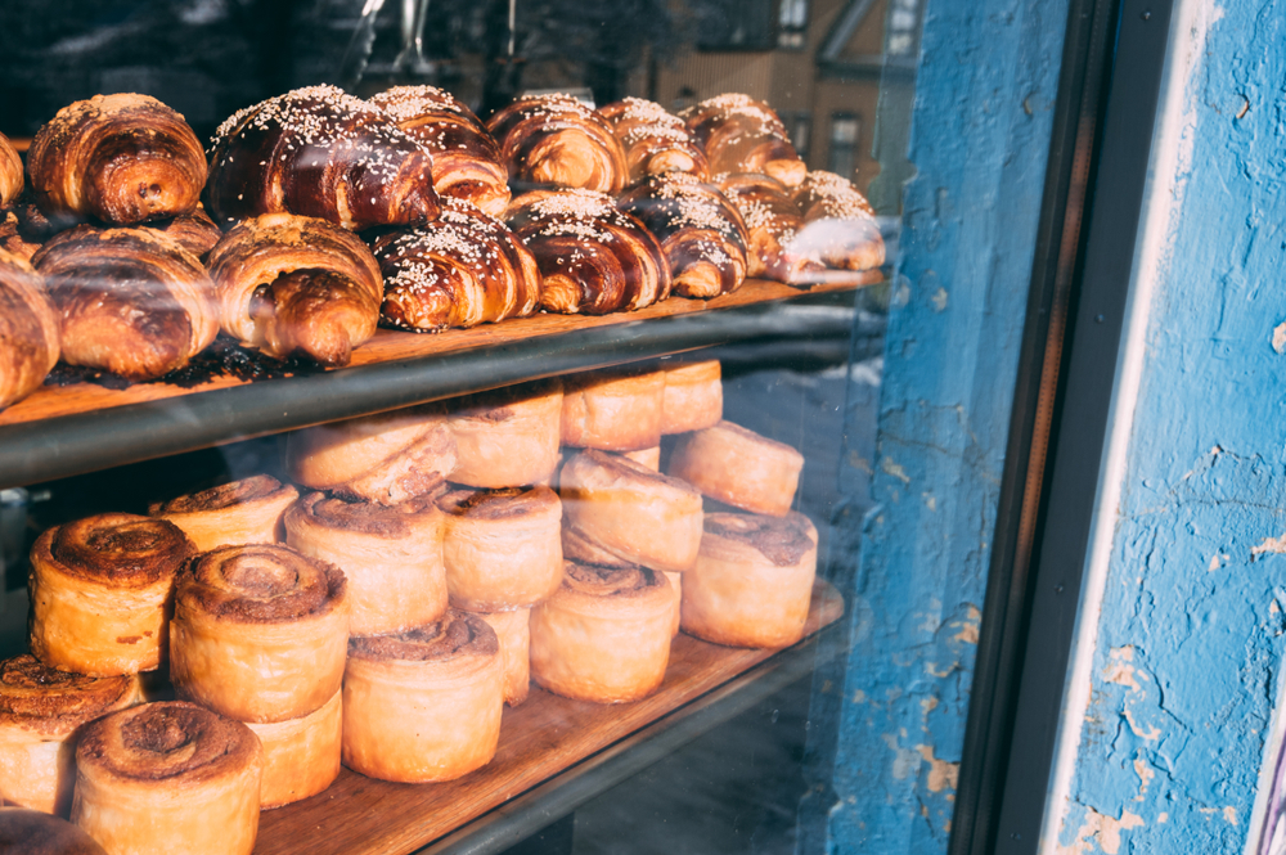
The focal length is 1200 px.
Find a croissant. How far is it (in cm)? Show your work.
Position in the image: (320, 163)
Edges: (212, 153), (431, 174)
Apparent size = sqrt((431 - 212)**2 + (174 - 153)**2) = 220 px
Real size ~ 11.7 cm
Depth = focal length * real size / apparent size = 1200 * 11.7 / 220 = 63.8 cm
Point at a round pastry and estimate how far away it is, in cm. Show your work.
Position in the image: (259, 633)
Edges: (170, 638), (347, 628)
Apparent size = sqrt((347 - 170)**2 + (638 - 628)**2) = 177 px
Real size ~ 9.2 cm
Depth = focal length * real size / apparent size = 1200 * 9.2 / 177 = 62.4 cm
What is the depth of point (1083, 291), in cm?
73.9
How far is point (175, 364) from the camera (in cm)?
51.5
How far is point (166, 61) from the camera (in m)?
0.850
